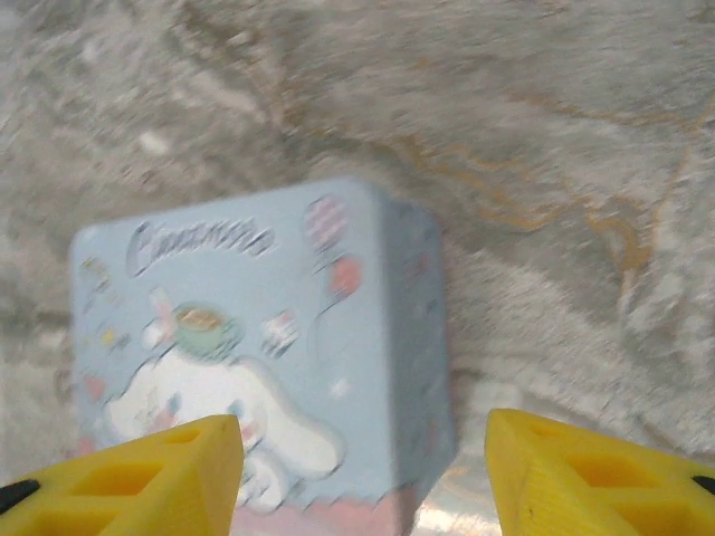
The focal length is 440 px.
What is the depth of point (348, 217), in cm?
14.3
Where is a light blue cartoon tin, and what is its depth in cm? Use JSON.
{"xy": [284, 309], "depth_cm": 15.5}
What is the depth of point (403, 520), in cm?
13.9
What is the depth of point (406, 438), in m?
0.145
